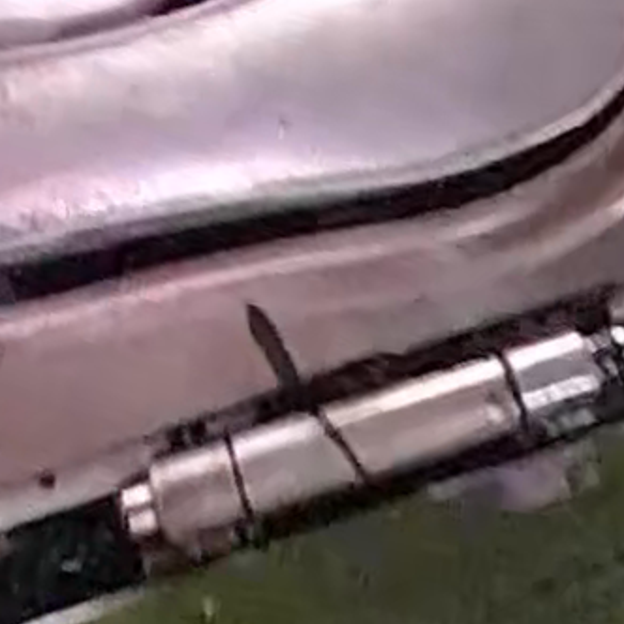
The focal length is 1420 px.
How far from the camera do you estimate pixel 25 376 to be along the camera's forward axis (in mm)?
437

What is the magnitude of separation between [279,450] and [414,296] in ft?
0.201

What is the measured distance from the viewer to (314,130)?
0.443 meters

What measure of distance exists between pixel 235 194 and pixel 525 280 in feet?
0.305

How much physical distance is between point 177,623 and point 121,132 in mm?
151

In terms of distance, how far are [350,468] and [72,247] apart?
0.110m

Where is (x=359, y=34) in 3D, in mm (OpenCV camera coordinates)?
(15, -87, 444)

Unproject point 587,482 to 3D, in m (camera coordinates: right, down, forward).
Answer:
(0.084, 0.052, 0.446)

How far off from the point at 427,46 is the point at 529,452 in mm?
129

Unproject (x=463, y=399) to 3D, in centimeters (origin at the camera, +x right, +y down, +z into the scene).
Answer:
(4.5, 2.6, 43.3)

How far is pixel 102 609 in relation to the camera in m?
0.428

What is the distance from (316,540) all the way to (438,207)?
0.108 metres

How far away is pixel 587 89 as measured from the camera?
1.460 feet

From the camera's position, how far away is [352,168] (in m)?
0.440

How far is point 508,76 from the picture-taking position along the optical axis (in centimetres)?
44.2

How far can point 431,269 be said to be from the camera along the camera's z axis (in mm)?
432

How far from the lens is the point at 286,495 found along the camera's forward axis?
16.70 inches

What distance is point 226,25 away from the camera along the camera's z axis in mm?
446
